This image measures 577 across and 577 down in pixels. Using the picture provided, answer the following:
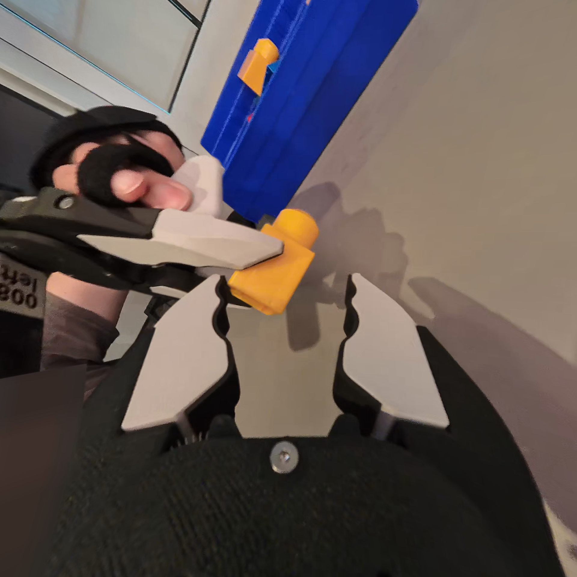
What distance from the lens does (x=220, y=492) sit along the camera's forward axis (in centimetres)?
4.5

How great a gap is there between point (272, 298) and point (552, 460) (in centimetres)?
15.7

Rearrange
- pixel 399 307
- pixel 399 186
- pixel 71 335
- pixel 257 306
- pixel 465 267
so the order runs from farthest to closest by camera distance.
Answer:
pixel 71 335, pixel 399 186, pixel 465 267, pixel 257 306, pixel 399 307

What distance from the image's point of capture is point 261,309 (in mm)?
133

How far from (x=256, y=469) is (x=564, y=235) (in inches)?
7.43

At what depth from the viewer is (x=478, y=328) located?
15.1 centimetres

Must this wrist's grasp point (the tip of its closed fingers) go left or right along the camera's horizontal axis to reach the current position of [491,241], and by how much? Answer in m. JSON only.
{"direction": "right", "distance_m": 0.132}

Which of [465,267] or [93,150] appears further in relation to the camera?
[465,267]

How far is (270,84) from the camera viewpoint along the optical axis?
0.785 feet

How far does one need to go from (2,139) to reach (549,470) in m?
1.73

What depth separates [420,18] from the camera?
0.24 m

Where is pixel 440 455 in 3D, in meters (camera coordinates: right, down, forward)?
(0.034, 0.037, 0.054)

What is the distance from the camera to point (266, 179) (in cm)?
30.9

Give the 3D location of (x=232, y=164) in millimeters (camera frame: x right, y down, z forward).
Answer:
(-65, -143, 279)

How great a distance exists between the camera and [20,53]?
170.5cm

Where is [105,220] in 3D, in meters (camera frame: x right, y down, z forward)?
(-0.075, -0.028, 0.100)

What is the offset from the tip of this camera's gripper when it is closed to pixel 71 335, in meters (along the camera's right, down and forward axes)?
(-0.321, 0.077, 0.215)

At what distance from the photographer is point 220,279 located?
119mm

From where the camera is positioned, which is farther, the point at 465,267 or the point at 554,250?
the point at 465,267

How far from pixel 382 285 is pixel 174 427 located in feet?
0.61

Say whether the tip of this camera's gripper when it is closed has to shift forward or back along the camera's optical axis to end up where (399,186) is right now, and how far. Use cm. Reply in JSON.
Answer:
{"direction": "forward", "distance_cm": 7.3}

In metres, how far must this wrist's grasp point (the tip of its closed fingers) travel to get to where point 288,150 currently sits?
0.22

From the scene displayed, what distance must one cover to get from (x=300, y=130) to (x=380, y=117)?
0.09 metres

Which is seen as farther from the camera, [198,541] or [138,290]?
[138,290]

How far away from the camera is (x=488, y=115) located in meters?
0.17

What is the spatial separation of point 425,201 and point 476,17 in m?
0.16

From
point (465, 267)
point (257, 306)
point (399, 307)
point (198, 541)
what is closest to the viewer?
point (198, 541)
